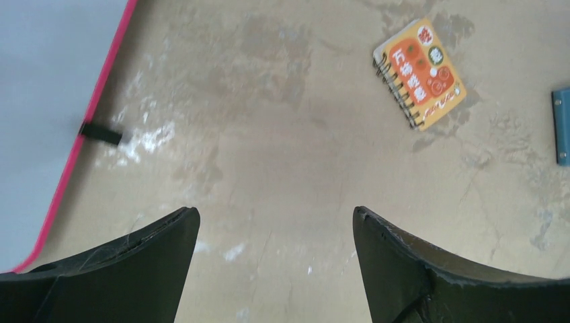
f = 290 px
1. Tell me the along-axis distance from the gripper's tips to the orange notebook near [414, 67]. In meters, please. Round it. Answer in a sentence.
To be level with the orange notebook near [414, 67], the gripper must still advance 0.21 meters.
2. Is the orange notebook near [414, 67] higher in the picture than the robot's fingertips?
Yes.
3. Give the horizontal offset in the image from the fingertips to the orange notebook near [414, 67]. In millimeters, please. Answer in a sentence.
The left/right displacement of the orange notebook near [414, 67] relative to the tool tip is 146 millimeters right.
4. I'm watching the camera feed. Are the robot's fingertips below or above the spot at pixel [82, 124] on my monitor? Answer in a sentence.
The robot's fingertips appear below the spot at pixel [82, 124] in the 2D image.
